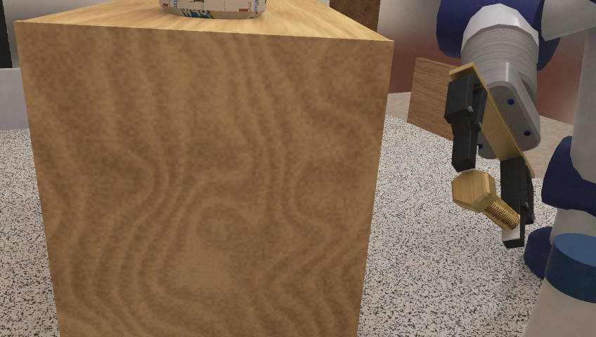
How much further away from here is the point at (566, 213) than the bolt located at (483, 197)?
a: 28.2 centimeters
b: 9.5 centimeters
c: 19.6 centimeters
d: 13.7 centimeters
a: 28.2 centimeters
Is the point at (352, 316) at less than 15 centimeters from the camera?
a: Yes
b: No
b: No
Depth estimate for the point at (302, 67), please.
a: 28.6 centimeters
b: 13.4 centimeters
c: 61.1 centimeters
a: 28.6 centimeters
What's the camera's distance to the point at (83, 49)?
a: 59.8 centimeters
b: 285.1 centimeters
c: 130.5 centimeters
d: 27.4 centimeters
d: 27.4 centimeters
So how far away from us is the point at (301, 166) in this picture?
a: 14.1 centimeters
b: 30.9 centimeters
b: 30.9 centimeters
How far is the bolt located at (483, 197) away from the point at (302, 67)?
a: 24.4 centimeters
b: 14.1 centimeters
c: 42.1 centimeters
b: 14.1 centimeters
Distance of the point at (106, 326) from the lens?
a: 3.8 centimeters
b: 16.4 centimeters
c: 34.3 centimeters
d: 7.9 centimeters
c: 34.3 centimeters
